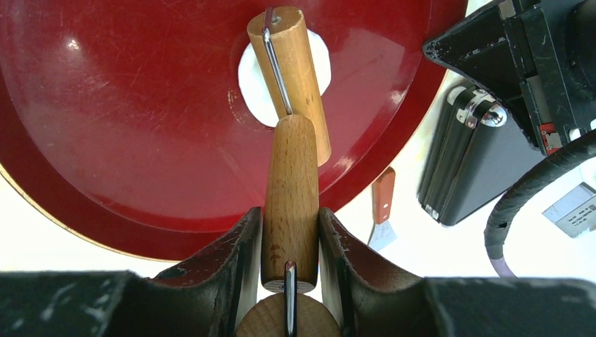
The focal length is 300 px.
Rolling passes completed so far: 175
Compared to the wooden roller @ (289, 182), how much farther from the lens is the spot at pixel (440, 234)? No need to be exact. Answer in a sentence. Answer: The depth of the spot at pixel (440, 234) minus the depth of the wooden roller @ (289, 182) comes out to 51 cm.
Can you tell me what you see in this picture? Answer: My gripper is holding a wooden roller by its handle over a round white piece on a big red plate, with a small scraper and part of some black equipment off to the right.
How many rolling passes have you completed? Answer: I've completed 175 rolling passes.
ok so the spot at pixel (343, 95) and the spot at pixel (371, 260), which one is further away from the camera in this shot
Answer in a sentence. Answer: Of the pair the spot at pixel (343, 95) and the spot at pixel (371, 260), the one farther out is the spot at pixel (343, 95).
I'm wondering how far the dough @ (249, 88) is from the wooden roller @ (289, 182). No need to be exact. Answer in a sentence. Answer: The straight-line distance between the wooden roller @ (289, 182) and the dough @ (249, 88) is 9 cm.
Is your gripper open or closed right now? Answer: It's closed around a wooden handle.
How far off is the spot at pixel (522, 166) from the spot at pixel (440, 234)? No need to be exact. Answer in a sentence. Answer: The spot at pixel (440, 234) and the spot at pixel (522, 166) sit about 28 cm from each other.
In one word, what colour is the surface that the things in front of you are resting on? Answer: White
